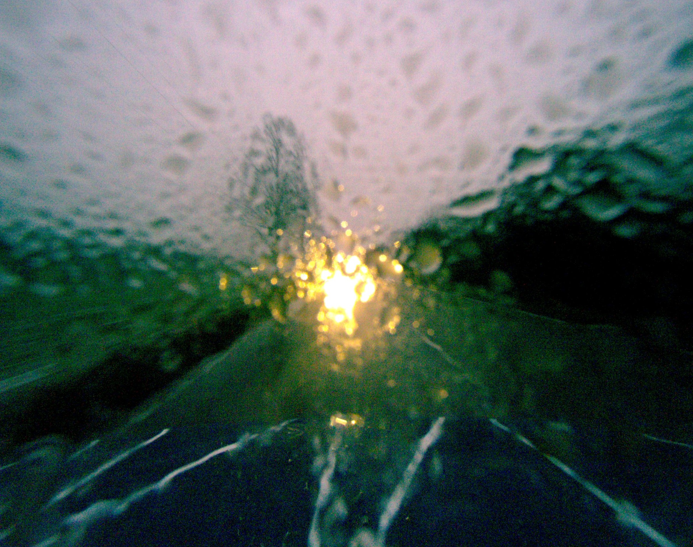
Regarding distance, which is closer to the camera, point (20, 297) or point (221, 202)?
point (221, 202)

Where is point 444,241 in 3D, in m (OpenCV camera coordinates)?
(11.67, -3.81, 35.15)

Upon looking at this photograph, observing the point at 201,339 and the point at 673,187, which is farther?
the point at 673,187

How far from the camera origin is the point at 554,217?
1848 centimetres

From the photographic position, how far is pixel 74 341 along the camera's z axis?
42.7ft

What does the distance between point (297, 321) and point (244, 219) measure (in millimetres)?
14657

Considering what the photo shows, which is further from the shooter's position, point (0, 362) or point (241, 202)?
point (241, 202)

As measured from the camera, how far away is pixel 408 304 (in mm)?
12470

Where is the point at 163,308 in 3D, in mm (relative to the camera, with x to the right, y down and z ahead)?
(-14622, 2749, 23497)

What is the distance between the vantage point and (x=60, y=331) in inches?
583

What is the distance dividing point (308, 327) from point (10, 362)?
9992 millimetres

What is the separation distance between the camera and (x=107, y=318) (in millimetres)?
18832

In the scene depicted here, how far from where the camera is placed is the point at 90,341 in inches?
458

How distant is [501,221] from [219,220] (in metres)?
22.7

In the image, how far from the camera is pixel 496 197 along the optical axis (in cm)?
2933

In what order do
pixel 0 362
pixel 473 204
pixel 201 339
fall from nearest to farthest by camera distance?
1. pixel 201 339
2. pixel 0 362
3. pixel 473 204

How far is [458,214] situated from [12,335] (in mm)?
31850

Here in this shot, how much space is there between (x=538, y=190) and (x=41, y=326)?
31155 millimetres

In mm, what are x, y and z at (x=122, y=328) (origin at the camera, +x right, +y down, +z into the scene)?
(-12057, 2957, 15805)

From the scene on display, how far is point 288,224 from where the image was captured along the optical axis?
23.3 metres

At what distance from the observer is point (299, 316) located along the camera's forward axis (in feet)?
33.5

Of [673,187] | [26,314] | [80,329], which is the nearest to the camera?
[673,187]

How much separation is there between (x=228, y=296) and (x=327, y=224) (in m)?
14.9
